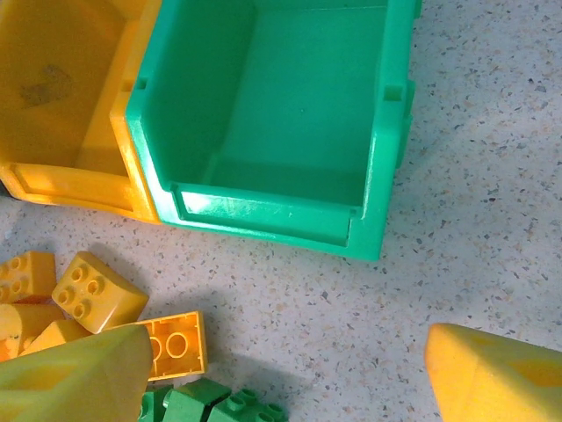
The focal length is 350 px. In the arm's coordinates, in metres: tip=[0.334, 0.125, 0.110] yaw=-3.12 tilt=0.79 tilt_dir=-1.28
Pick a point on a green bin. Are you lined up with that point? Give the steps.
Green bin: pixel (291, 224)
Going straight down, the gripper lands at: (334, 330)
Error right in the image ≈ -0.014 m
Error up in the image ≈ 0.050 m
Image right, in the arm's axes = (cos(yaw), sin(yaw)) = (cos(-3.12), sin(-3.12)) = (-1.000, -0.022)
Image up, in the arm's axes = (-sin(yaw), cos(yaw)) = (0.022, -1.000)
Move = error right * image right + error up * image up = -0.014 * (-1.000, -0.022) + 0.050 * (0.022, -1.000) = (0.015, -0.050) m
Target = tip + move = (0.334, 0.125) + (0.015, -0.050) = (0.349, 0.075) m
Length of the move = sqrt(0.015^2 + (-0.050)^2) = 0.052 m
Lined up (within 0.02 m)? 0.052 >= 0.02, so no
